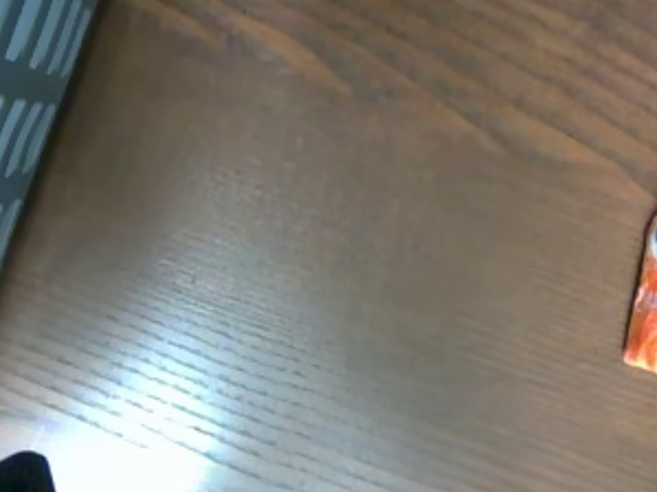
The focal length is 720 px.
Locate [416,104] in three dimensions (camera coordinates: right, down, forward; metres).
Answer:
(0.040, -0.064, 0.322)

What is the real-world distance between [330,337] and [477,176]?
10.1cm

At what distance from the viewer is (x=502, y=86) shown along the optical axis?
1.059 ft

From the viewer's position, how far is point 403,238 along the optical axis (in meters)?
0.328

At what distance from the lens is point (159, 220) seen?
0.323m

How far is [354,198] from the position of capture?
326 mm

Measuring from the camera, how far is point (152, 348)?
1.079 feet

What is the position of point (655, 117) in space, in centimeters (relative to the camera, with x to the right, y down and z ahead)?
(15.6, -6.1, 32.7)

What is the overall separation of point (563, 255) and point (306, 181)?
127mm

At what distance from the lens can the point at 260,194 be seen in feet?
1.062

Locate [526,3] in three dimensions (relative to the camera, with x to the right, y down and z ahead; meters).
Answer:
(0.091, -0.111, 0.319)

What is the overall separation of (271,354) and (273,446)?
44 millimetres

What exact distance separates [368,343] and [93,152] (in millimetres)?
148

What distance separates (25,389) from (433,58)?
0.235 metres

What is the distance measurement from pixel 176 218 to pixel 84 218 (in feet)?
0.129

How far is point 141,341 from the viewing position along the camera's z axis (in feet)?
1.077

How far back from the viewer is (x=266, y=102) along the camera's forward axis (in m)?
0.319

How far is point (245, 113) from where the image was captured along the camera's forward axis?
12.58 inches
